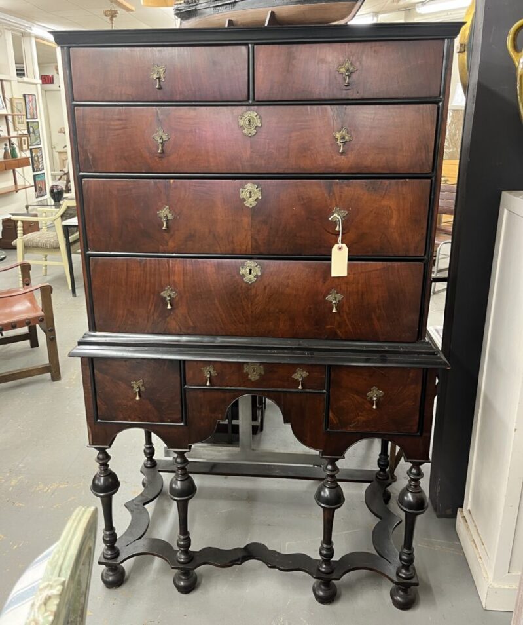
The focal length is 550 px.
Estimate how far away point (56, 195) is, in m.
5.352
